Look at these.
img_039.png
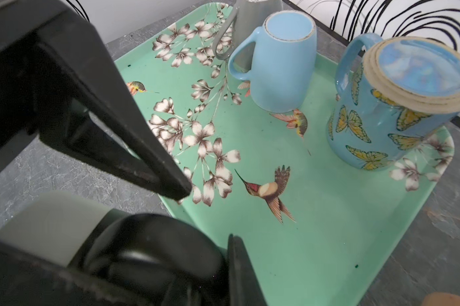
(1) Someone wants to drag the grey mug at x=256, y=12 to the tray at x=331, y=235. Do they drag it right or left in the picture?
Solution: right
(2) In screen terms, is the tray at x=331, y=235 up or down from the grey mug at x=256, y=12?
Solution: down
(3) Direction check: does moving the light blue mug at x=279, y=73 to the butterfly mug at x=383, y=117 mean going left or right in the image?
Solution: right
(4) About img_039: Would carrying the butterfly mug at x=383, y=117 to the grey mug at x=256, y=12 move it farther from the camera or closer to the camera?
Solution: farther
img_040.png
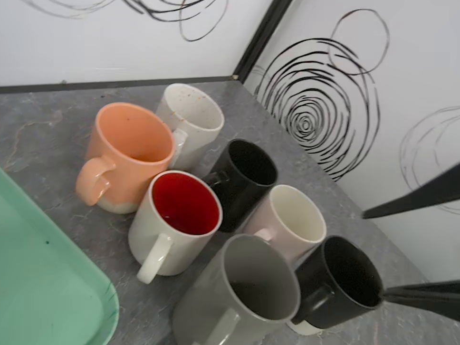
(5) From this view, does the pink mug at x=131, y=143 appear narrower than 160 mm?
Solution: yes
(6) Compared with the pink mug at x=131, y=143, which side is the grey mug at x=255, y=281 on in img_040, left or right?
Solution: right
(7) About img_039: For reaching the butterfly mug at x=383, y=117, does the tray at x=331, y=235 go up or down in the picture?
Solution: up
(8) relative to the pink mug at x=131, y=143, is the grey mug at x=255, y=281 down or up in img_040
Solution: down
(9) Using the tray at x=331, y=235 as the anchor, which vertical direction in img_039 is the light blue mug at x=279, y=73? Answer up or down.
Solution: up
